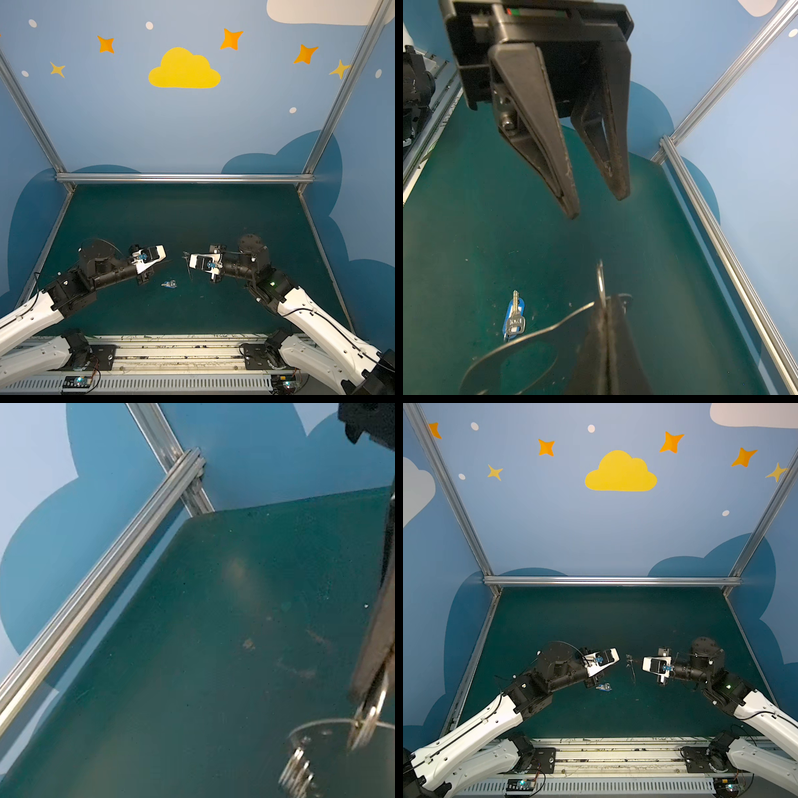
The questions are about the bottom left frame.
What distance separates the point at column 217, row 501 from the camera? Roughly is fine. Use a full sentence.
From the viewpoint of this photo, the point at column 217, row 501 is 34 in away.
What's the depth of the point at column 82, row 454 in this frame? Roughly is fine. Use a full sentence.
In camera coordinates, the point at column 82, row 454 has a depth of 28 in.
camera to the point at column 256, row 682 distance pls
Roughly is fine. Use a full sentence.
The distance between the lens and the point at column 256, row 682 is 20 in.
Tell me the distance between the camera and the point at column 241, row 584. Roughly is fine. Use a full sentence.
The photo places the point at column 241, row 584 at a depth of 26 in.
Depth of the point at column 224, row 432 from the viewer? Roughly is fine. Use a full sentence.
Measured from the camera, the point at column 224, row 432 is 30 in away.
